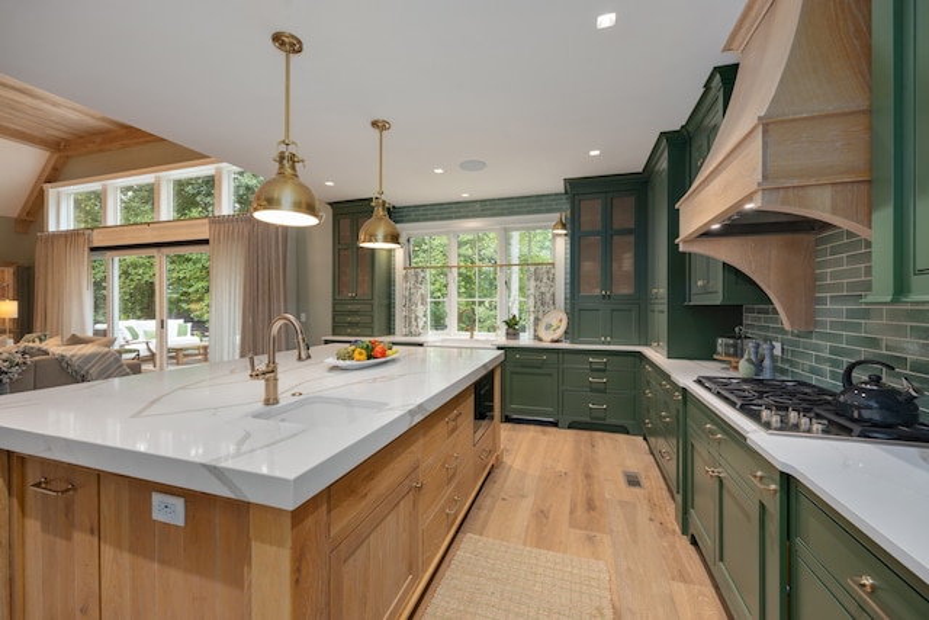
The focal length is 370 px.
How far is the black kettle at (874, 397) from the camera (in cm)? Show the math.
Edges: (838, 394), (921, 393)
Actual size ≈ 26.4 cm
Apparent size = √((921 − 838)² + (394 − 393)²) = 83 px
Depth = focal length × actual size / apparent size = 370 × 26.4 / 83 = 117.7 cm
